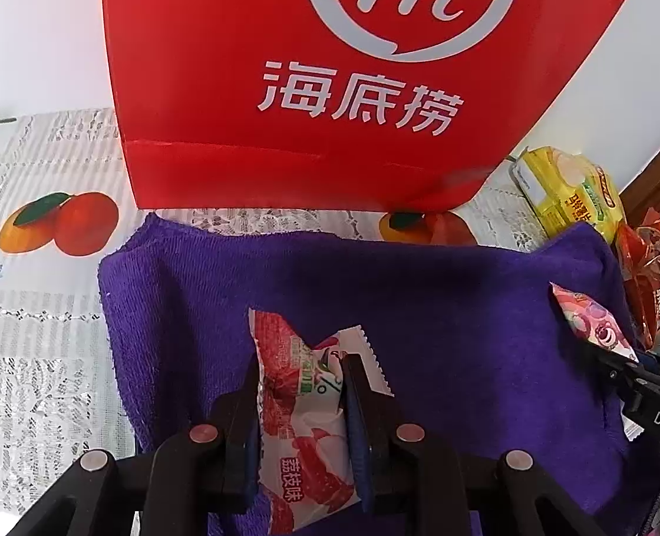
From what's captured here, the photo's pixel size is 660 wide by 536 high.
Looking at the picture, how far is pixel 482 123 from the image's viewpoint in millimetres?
171

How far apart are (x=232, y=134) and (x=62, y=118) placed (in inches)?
7.15

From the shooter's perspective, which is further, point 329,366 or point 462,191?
point 462,191

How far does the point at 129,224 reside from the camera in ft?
0.603

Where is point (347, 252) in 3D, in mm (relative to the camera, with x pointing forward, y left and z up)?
(170, -8, 7)

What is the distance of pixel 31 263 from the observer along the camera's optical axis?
15.0cm

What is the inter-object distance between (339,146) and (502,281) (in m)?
0.130

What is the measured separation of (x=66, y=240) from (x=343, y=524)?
0.204 m

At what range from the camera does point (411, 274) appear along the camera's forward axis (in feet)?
0.607

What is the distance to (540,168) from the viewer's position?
291 millimetres

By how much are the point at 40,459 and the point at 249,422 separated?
120 mm

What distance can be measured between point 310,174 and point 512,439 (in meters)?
0.190

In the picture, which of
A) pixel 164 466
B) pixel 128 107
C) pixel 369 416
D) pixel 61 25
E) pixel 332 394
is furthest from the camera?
pixel 61 25

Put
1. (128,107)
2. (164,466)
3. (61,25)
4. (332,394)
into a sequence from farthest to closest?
1. (61,25)
2. (128,107)
3. (332,394)
4. (164,466)

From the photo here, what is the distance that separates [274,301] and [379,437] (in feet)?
0.317

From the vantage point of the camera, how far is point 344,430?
0.322ft

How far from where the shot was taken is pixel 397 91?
0.479ft

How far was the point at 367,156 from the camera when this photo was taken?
183 millimetres

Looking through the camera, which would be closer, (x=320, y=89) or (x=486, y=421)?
(x=320, y=89)

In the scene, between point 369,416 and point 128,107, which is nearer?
point 369,416

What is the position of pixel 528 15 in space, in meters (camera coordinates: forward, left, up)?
(0.110, -0.088, 0.108)

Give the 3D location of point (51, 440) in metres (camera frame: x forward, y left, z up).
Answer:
(0.111, 0.121, -0.076)

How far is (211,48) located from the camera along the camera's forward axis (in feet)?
0.374
